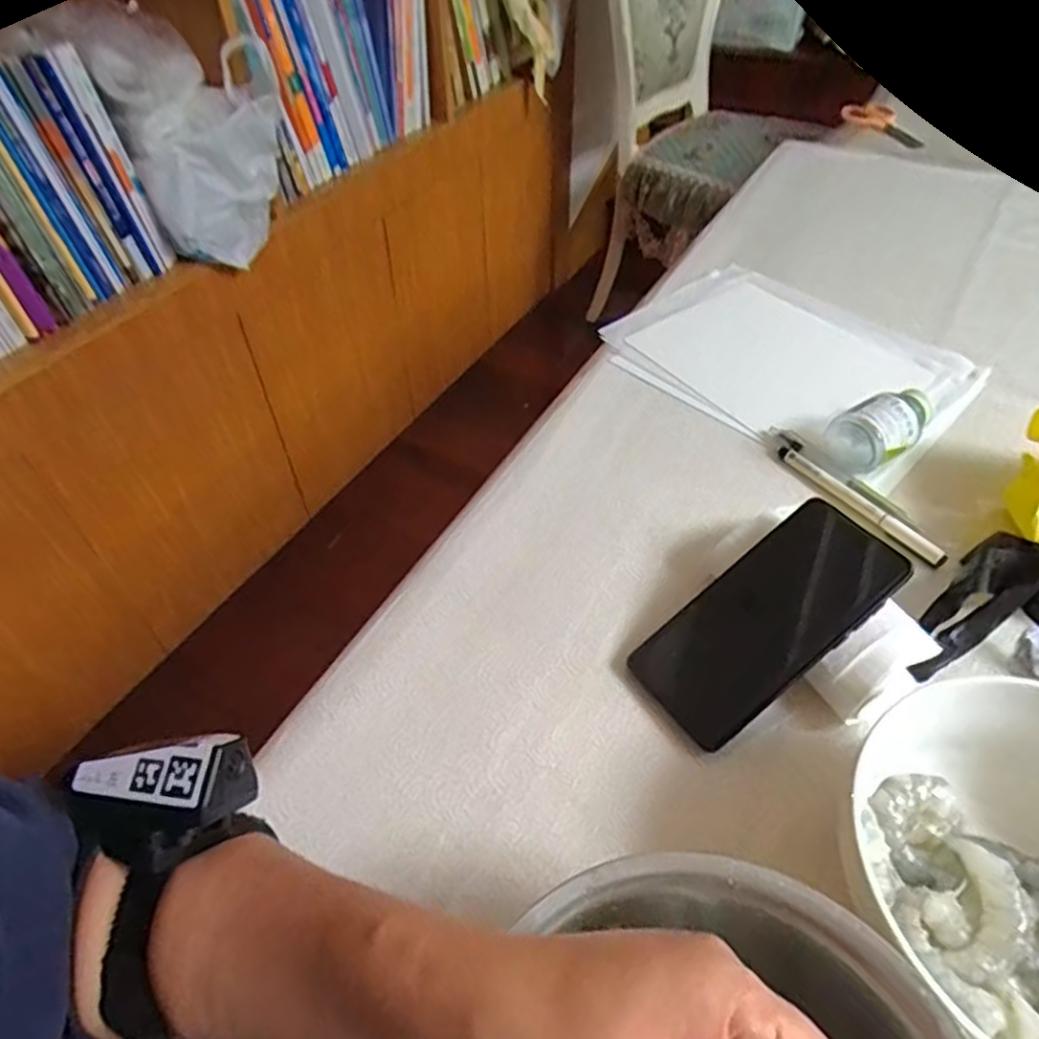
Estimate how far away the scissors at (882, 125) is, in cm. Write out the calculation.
Edge pixels: (841, 109), (924, 144)
Actual span parallel to the image plane ≈ 14.3 cm
Apparent span = sqrt((924 - 841)^2 + (144 - 109)^2) = 90 px
Focal length ≈ 700 px
Depth = focal length * actual span / apparent span = 700 * 14.3 / 90 = 111.2 cm
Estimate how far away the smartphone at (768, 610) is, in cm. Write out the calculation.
Edge pixels: (664, 711), (868, 531)
Actual span parallel to the image plane ≈ 16.5 cm
Apparent span = sqrt((868 - 664)^2 + (711 - 531)^2) = 272 px
Depth = focal length * actual span / apparent span = 700 * 16.5 / 272 = 42.5 cm
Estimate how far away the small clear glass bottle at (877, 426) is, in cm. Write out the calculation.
Edge pixels: (830, 459), (928, 399)
Actual span parallel to the image plane ≈ 9.0 cm
Apparent span = sqrt((928 - 830)^2 + (459 - 399)^2) = 115 px
Depth = focal length * actual span / apparent span = 700 * 9.0 / 115 = 54.8 cm
